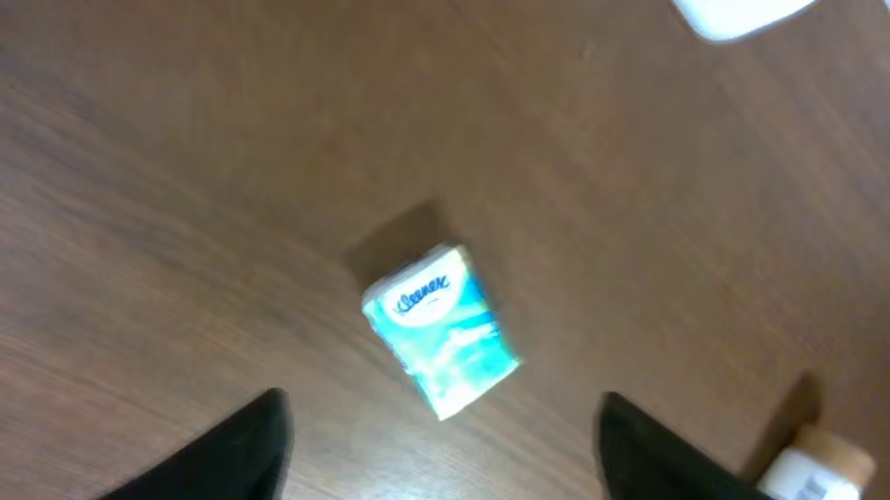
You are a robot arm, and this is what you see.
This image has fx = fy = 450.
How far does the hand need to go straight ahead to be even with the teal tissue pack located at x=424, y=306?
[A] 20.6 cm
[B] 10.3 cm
[B]

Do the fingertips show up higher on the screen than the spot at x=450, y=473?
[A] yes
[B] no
[A]

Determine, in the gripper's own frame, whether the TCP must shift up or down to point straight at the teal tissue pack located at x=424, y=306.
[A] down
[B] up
[A]

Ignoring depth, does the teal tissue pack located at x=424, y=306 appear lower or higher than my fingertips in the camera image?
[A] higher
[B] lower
[A]

